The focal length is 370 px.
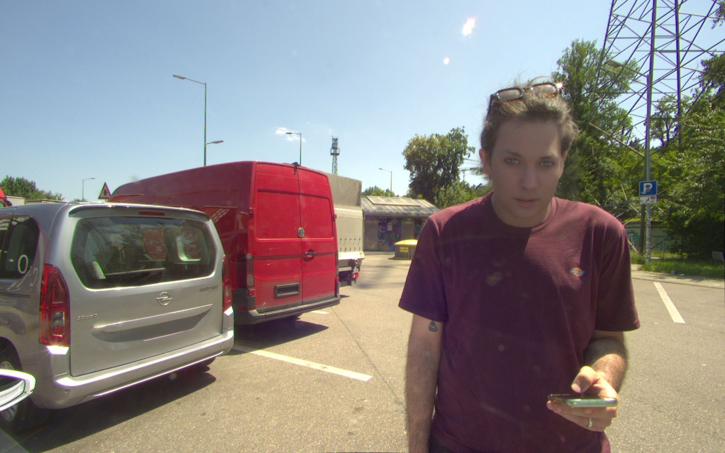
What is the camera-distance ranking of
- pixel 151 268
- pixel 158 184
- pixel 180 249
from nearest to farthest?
pixel 151 268
pixel 180 249
pixel 158 184

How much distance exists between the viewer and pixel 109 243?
10.7 feet

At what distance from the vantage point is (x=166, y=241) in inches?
152

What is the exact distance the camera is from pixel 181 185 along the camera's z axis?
5.96 m

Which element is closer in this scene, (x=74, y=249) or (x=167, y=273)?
(x=74, y=249)

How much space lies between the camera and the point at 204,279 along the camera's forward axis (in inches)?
145

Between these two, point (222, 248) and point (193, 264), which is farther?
point (222, 248)

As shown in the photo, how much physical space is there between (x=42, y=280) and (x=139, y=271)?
61cm

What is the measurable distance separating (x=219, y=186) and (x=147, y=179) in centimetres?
240

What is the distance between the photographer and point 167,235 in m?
4.33

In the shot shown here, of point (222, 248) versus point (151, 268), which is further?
point (222, 248)

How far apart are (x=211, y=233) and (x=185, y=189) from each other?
240 cm

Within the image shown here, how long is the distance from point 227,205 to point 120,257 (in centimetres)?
225

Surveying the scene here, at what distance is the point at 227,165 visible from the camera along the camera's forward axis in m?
5.29

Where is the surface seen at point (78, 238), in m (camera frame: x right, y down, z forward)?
(-2.21, 0.03, 2.88)

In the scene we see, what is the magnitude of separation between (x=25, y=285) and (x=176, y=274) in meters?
1.05

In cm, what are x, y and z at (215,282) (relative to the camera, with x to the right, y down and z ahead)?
(-151, 48, 380)

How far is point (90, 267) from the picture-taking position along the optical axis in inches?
118

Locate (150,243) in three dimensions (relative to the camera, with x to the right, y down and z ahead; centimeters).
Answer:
(-191, 9, 333)

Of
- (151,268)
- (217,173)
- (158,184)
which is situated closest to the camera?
(151,268)

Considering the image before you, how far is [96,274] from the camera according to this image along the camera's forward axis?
3.01 metres

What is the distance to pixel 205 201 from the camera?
17.9 ft

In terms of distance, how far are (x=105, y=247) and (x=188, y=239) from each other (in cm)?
67
